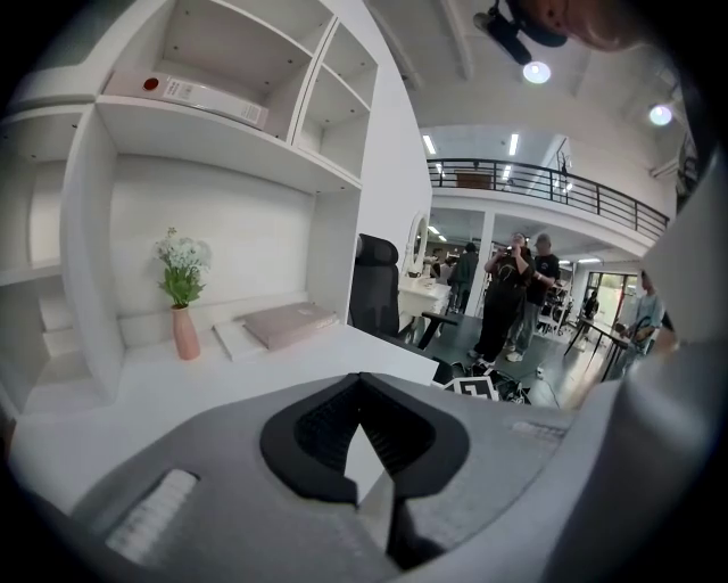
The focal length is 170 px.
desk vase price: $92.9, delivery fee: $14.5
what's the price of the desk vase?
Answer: the desk vase is $92.9.
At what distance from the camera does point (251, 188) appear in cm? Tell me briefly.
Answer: Maybe 46 cm.
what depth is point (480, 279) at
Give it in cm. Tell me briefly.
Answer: About 330 cm from the camera.
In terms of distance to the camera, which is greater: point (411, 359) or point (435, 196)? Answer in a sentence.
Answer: Point (435, 196) sits farther back.
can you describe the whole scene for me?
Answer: a gripper with black jaws is in front of a white desk and shelving unit, which holds a vase of flowers and some flat items. to the right, a black chair sits near the desk and several people are standing further back in a large indoor space. there's an upper level with a dark railing and bright lights overhead.
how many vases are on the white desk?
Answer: there's one vase on the desk.
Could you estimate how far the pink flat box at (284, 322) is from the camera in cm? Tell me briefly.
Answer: Roughly 50 cm.
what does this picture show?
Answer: it's a fisheye view past a gripper of a white desk with shelves, with people standing around in a big open room behind it.
